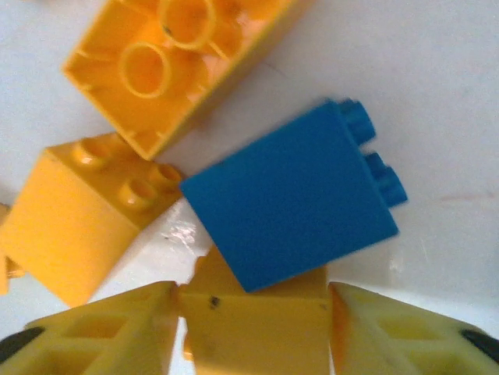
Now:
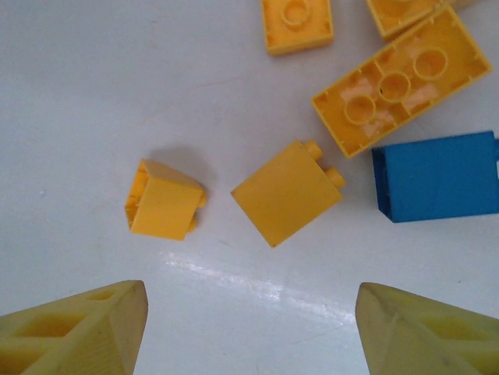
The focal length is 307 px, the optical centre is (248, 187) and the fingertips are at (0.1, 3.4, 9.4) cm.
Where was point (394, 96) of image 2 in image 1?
[192, 35]
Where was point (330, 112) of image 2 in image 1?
[102, 86]
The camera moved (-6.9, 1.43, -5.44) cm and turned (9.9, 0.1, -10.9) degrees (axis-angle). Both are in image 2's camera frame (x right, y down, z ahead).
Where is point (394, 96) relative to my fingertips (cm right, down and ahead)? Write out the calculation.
Same point in image 1: (192, 35)
Lens distortion: small
Corrected for the turn = (192, 35) rotated by (-9.9, -0.1, 10.9) degrees = (218, 89)
Parallax in x = 218 - 394 = -176 px
Pixels from centre = 218 - 248 = -30 px
Depth = (focal length * move right - pixels from centre * move ahead) / parallax = (307 * (-6.9) - (-30) * (-5.44)) / (-176) = (-2118.3 - 163.2) / (-176) = -2281.5 / (-176) = 13.0 cm
Right of the camera = (x - centre x) * depth / focal length = (394 - 248) * 13.0 / 307 = 6.2 cm
Down from the camera = (y - centre y) * depth / focal length = (96 - 187) * 13.0 / 307 = -3.9 cm
From the fingertips = (right, down, depth) - fingertips = (6.2, -3.9, 13.0) - (0.1, 3.4, 9.4) = (6.1, -7.3, 3.6) cm
Between the fingers? no
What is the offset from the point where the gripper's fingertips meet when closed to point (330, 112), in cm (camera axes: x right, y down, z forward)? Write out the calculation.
Same point in image 1: (102, 86)
Lens distortion: small
Corrected for the turn = (102, 86) rotated by (-9.9, -0.1, 10.9) degrees = (124, 118)
Parallax in x = 124 - 330 = -206 px
Pixels from centre = 124 - 248 = -124 px
Depth = (focal length * move right - pixels from centre * move ahead) / parallax = (307 * (-6.9) - (-124) * (-5.44)) / (-206) = (-2118.3 - 674.56) / (-206) = -2792.86 / (-206) = 13.6 cm
Right of the camera = (x - centre x) * depth / focal length = (330 - 248) * 13.6 / 307 = 3.6 cm
Down from the camera = (y - centre y) * depth / focal length = (112 - 187) * 13.6 / 307 = -3.3 cm
From the fingertips = (right, down, depth) - fingertips = (3.6, -3.3, 13.6) - (0.1, 3.4, 9.4) = (3.5, -6.7, 4.2) cm
Between the fingers? no
